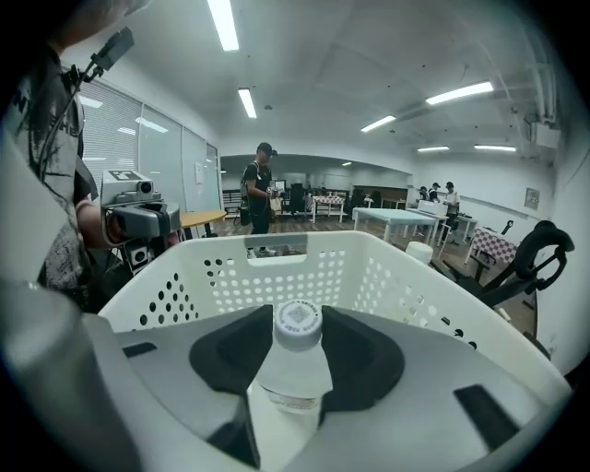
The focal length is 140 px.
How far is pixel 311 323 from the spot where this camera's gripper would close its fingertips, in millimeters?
25

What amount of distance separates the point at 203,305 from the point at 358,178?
5.944m

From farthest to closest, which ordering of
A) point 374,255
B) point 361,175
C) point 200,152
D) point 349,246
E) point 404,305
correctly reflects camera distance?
1. point 361,175
2. point 200,152
3. point 349,246
4. point 374,255
5. point 404,305

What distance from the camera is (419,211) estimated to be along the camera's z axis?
2.538m

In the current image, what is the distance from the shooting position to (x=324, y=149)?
4.143 meters

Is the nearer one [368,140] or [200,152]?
[200,152]

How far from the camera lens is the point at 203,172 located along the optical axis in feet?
9.670

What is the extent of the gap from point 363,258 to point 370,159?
5.578 metres

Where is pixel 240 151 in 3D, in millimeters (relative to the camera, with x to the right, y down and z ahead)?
(-1856, -2802, 3915)

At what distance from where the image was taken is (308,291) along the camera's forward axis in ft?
0.672

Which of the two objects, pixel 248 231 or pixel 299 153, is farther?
pixel 299 153

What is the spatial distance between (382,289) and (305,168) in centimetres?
527.8

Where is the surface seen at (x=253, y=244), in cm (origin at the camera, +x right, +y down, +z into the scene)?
(-5.4, 0.9, 17.0)

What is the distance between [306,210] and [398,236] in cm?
289.2

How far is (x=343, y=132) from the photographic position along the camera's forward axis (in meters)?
3.874

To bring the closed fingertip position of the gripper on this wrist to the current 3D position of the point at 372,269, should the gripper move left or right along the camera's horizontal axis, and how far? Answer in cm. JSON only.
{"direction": "right", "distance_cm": 10.9}

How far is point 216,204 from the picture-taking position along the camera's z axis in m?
3.910

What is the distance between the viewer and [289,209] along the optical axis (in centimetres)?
451.7

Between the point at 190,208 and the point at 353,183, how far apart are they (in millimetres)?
5366

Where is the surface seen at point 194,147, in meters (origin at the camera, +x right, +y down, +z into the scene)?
(-2.292, -2.038, 2.375)

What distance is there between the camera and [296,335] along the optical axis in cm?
8.5

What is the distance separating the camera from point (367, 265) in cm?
18.4

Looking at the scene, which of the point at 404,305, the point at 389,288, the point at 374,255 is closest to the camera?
the point at 404,305

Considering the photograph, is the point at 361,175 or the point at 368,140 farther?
the point at 361,175

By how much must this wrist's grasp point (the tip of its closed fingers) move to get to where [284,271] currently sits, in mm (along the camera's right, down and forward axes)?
(-11, -7, 80)

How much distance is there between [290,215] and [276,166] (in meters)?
1.888

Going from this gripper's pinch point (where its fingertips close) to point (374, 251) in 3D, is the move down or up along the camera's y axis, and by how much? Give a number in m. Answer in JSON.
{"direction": "up", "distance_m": 0.035}
